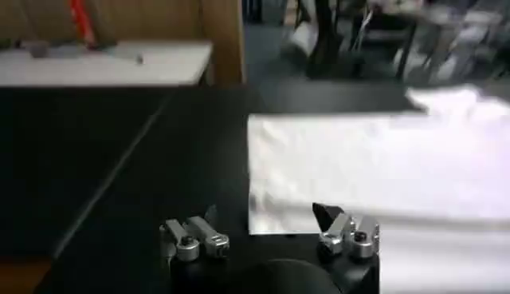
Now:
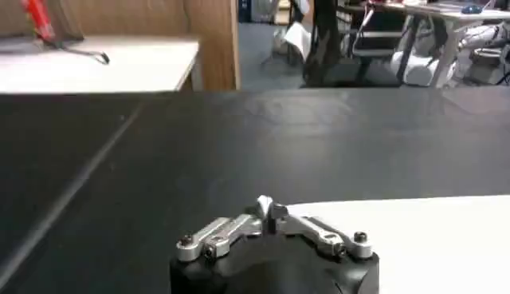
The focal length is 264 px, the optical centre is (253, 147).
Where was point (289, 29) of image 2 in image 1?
[296, 30]
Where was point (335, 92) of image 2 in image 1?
[312, 85]
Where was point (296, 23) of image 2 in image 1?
[302, 24]
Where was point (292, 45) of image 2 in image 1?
[297, 46]
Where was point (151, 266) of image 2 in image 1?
[187, 174]
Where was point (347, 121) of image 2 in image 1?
[315, 104]
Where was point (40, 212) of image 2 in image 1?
[121, 151]
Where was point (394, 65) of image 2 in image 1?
[395, 63]
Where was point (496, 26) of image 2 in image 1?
[486, 28]
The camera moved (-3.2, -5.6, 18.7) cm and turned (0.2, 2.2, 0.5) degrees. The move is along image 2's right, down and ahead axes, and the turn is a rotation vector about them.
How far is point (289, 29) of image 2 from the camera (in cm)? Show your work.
Same point in image 1: (296, 30)
Lens distortion: small
Corrected for the turn = (296, 30) rotated by (-0.2, -2.2, -0.5) degrees = (285, 31)
Shift in x = 285 - 289 = -4 px, too small to triangulate
Estimated depth ≈ 349.4 cm
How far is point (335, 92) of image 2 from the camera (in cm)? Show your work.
Same point in image 1: (312, 85)
Lens distortion: small
Corrected for the turn = (312, 85) rotated by (-0.2, -2.2, -0.5) degrees = (301, 86)
Shift in x = 301 - 335 = -34 px
Pixels from centre = 301 - 253 = 48 px
Depth = (focal length · move right - pixels from centre · move ahead) / shift = (264 · (-3.2) - 48 · 18.7) / (-34) = (-844.8 - 897.6) / (-34) = -1742.4 / (-34) = 51.2 cm
